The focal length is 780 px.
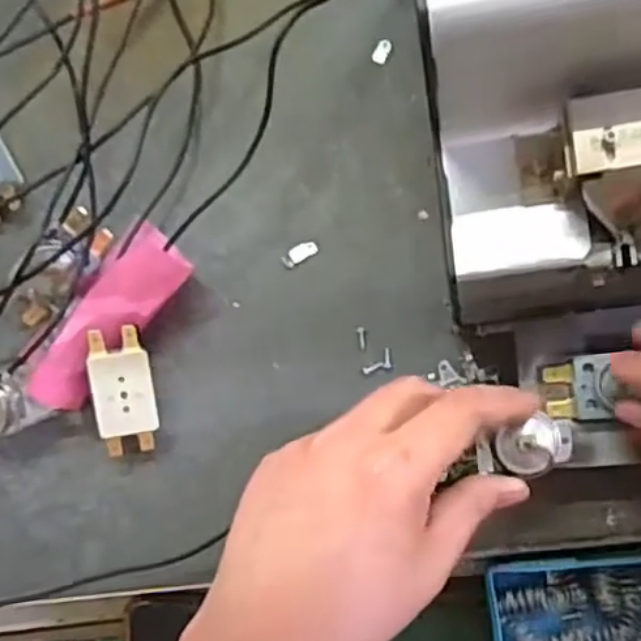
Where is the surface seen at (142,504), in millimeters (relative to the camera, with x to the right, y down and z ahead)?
(-87, 90, 375)

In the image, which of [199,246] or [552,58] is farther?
[199,246]

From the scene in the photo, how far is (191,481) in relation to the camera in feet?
1.225

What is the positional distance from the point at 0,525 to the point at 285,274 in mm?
190

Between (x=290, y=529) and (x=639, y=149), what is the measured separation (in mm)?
170

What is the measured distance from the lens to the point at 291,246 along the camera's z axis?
0.392 m

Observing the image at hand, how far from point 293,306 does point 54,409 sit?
0.125 m

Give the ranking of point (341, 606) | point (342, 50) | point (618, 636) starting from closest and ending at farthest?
point (341, 606), point (618, 636), point (342, 50)

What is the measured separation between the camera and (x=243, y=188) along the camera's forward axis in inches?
15.50

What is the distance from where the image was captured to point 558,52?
0.267 meters

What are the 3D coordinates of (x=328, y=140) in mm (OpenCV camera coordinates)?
(4, -84, 390)

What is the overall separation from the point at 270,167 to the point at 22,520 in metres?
0.213

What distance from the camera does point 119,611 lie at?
1.272 ft

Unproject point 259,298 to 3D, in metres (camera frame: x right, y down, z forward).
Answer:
(-0.030, -0.009, 0.390)

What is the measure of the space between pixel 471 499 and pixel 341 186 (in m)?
0.171

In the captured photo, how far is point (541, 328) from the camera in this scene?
0.341 meters

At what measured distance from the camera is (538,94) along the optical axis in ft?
0.948

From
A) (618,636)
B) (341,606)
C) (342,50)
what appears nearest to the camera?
(341,606)

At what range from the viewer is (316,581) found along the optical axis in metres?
0.246

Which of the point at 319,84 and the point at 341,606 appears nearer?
the point at 341,606

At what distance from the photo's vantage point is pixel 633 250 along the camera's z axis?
0.286 meters

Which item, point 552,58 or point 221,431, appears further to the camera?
point 221,431

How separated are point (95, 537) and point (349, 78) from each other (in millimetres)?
250
